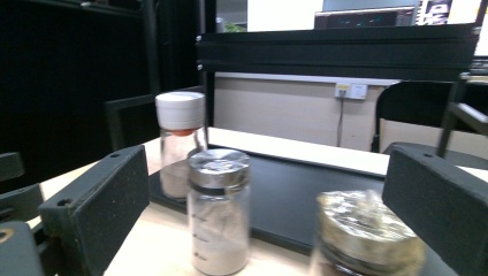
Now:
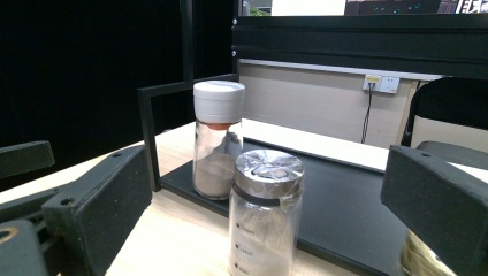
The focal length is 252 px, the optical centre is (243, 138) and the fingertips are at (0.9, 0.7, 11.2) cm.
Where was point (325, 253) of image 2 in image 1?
[279, 240]
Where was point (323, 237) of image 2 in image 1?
[281, 226]
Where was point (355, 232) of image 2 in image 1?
[312, 220]
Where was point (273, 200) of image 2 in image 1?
[220, 189]
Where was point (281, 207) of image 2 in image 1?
[228, 195]
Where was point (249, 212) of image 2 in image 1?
[208, 206]
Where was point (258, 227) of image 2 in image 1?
[216, 219]
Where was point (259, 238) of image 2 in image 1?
[218, 229]
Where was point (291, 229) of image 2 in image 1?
[242, 216]
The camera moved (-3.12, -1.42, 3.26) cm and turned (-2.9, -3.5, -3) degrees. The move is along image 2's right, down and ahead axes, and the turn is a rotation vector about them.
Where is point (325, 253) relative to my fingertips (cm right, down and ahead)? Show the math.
Match in image 1: (279, 240)
Lens distortion: small
With the camera's turn undone = (279, 240) rotated by (2.9, 3.5, 3) degrees = (289, 228)
Shift in x = 289 - 325 = -36 px
Pixels from centre = 289 - 243 = 46 px
Depth = (focal length * move right - pixels from centre * move ahead) / shift = (252 * (-3.12) - 46 * 3.26) / (-36) = (-786.24 - 149.96) / (-36) = -936.2 / (-36) = 26.0 cm
Right of the camera = (x - centre x) * depth / focal length = (325 - 243) * 26.0 / 252 = 8.5 cm
Down from the camera = (y - centre y) * depth / focal length = (253 - 138) * 26.0 / 252 = 11.9 cm
From the fingertips = (right, down, depth) - fingertips = (8.5, 11.9, 26.0) - (0.9, 0.7, 11.2) = (7.6, 11.2, 14.8) cm
Between the fingers? no
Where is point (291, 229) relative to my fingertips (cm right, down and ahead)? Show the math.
Match in image 1: (242, 216)
Lens distortion: small
With the camera's turn undone = (242, 216) rotated by (2.9, 3.5, 3) degrees = (254, 203)
Shift in x = 254 - 291 = -37 px
Pixels from centre = 254 - 243 = 11 px
Depth = (focal length * move right - pixels from centre * move ahead) / shift = (252 * (-3.12) - 11 * 3.26) / (-37) = (-786.24 - 35.86) / (-37) = -822.1 / (-37) = 22.2 cm
Right of the camera = (x - centre x) * depth / focal length = (291 - 243) * 22.2 / 252 = 4.2 cm
Down from the camera = (y - centre y) * depth / focal length = (229 - 138) * 22.2 / 252 = 8.0 cm
From the fingertips = (right, down, depth) - fingertips = (4.2, 8.0, 22.2) - (0.9, 0.7, 11.2) = (3.3, 7.3, 11.0) cm
Between the fingers? no
